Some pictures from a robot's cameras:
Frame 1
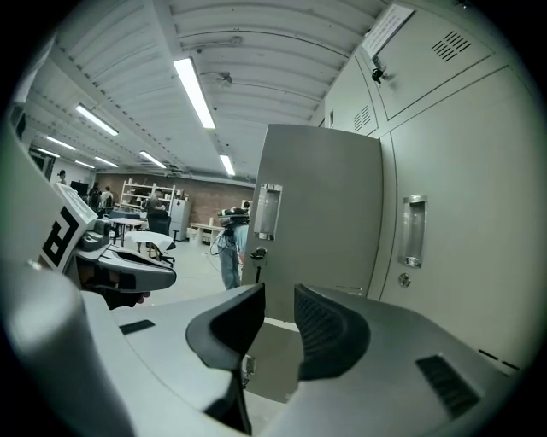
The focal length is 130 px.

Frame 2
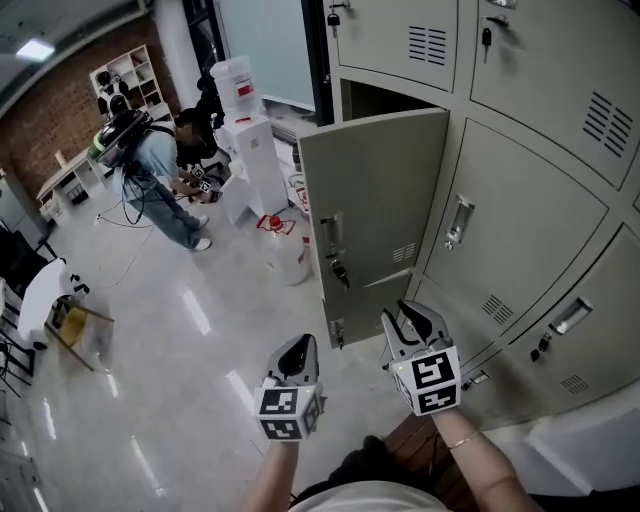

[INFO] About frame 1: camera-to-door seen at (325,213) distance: 0.2 meters
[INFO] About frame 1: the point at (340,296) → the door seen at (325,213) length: 0.2 meters
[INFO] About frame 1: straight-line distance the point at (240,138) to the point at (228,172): 1.6 meters
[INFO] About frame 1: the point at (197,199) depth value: 4.6 meters
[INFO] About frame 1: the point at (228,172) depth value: 3.9 meters
